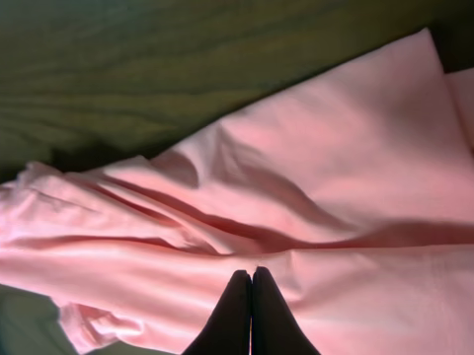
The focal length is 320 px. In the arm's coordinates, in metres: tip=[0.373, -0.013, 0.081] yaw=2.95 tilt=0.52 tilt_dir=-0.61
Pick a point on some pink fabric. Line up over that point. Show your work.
Pink fabric: pixel (357, 186)
Where the gripper would land: (329, 207)
Error right in the image ≈ 0.014 m
Error up in the image ≈ 0.014 m
Image right, in the arm's axes = (cos(yaw), sin(yaw)) = (cos(2.95), sin(2.95)) = (-0.982, 0.190)
Image up, in the arm's axes = (-sin(yaw), cos(yaw)) = (-0.190, -0.982)
Move = error right × image right + error up × image up = 0.014 × (-0.982, 0.190) + 0.014 × (-0.190, -0.982) = (-0.016, -0.011) m
New position = tip + move = (0.373, -0.013) + (-0.016, -0.011) = (0.357, -0.024) m
Distance to move = √((-0.016)² + (-0.011)²) = 0.019 m
Already lined up (within 0.02 m)? 0.019 < 0.02, so yes
